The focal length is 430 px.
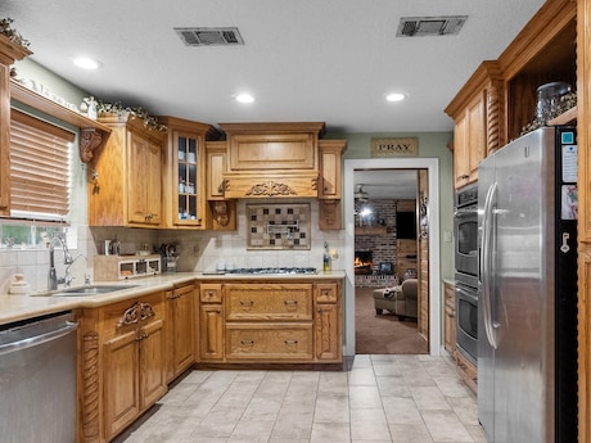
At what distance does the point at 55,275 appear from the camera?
9.92ft

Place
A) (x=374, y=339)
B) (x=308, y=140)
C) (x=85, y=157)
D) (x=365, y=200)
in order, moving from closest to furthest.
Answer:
(x=85, y=157) → (x=308, y=140) → (x=374, y=339) → (x=365, y=200)

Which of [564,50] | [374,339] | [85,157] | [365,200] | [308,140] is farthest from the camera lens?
[365,200]

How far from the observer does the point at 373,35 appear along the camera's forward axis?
261cm

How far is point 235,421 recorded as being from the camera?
2.86 m

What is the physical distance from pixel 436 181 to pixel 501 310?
2.68m

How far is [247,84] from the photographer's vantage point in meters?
3.40

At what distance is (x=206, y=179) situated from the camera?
4504mm

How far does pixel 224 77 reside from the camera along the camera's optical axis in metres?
3.28

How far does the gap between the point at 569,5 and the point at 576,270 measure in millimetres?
1323

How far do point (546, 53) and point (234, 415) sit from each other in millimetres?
3066

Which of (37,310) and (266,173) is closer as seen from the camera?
(37,310)

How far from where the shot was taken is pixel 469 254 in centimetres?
306

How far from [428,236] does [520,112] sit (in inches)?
76.9

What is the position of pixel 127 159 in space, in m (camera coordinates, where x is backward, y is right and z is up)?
(-3.63, -1.35, 0.49)

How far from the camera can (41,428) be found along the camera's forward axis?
2.03m

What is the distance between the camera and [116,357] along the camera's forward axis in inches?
101

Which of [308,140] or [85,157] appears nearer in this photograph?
[85,157]

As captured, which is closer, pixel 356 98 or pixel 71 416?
pixel 71 416

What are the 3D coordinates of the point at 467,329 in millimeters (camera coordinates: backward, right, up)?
(-3189, 1318, -830)

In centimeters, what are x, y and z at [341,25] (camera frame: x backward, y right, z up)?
(-250, 26, 110)

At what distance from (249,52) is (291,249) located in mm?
2351

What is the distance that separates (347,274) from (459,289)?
145 centimetres
